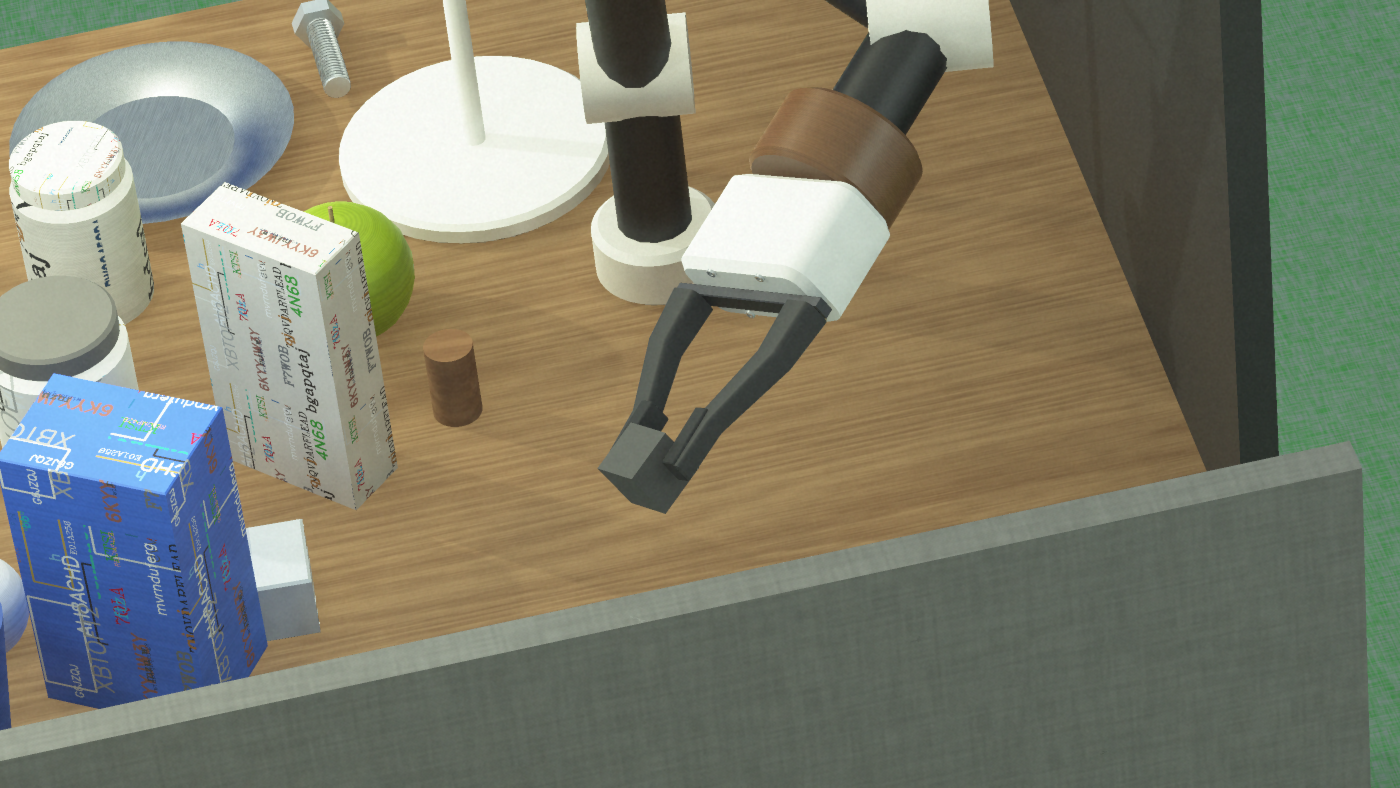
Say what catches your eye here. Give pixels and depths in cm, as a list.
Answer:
- plate (174,118): 350.2 cm
- bolt (323,43): 351.6 cm

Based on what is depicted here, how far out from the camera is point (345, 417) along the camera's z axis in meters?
3.21

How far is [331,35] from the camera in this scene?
352.3 centimetres

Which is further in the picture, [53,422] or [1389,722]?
[1389,722]

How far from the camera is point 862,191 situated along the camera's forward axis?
291.3 cm

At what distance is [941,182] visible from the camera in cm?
340.6

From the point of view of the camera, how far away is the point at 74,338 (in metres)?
3.20

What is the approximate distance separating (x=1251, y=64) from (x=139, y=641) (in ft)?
2.06

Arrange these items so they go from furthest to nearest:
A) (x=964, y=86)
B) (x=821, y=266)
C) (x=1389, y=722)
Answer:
(x=1389, y=722) → (x=964, y=86) → (x=821, y=266)

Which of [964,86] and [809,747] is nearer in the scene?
[809,747]

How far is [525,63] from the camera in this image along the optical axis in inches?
137.56

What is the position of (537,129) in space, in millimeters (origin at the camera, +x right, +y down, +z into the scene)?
(-90, -146, 3449)

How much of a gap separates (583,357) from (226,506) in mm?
295

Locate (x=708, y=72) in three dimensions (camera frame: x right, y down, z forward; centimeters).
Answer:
(0.5, -18.0, 349.6)

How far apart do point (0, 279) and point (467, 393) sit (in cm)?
30.1

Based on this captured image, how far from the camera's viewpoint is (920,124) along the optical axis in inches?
135.61

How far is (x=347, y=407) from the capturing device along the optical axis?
3.21m

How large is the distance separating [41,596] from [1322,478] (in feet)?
2.14
